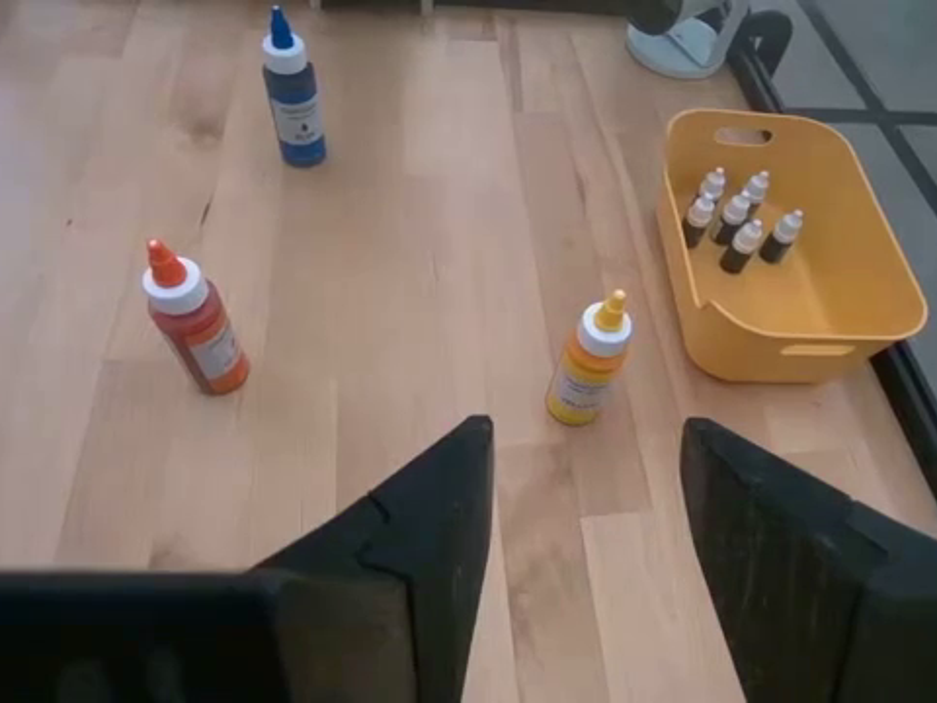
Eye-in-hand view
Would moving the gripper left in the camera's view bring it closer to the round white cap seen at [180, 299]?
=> Yes
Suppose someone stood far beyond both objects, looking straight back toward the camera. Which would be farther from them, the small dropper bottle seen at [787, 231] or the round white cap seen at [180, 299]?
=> The round white cap
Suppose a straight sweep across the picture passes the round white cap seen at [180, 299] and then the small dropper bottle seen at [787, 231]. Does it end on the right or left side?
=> Right
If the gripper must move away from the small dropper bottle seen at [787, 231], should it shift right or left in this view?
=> Left
